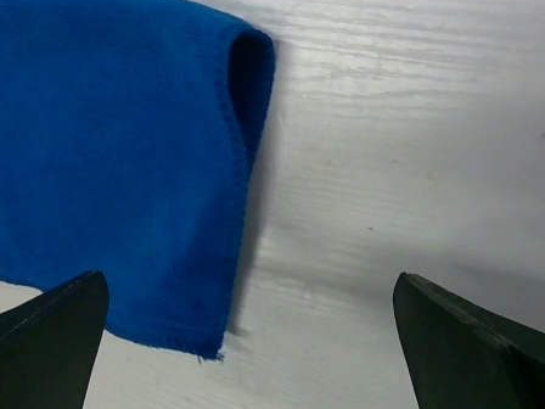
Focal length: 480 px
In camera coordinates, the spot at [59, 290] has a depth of 0.122 m.
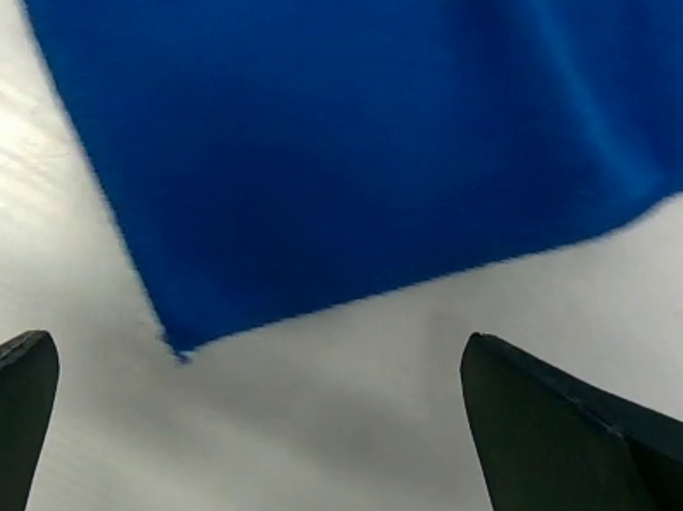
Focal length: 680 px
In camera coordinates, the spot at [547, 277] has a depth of 0.185 m.
